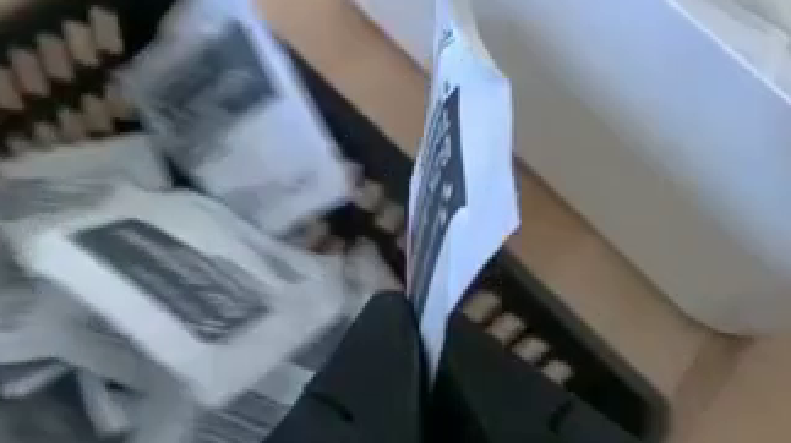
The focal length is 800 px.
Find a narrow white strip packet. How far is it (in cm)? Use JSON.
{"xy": [211, 84], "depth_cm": 18.1}
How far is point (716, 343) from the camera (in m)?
0.227
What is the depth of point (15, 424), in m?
0.163
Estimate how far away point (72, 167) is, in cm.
18.8
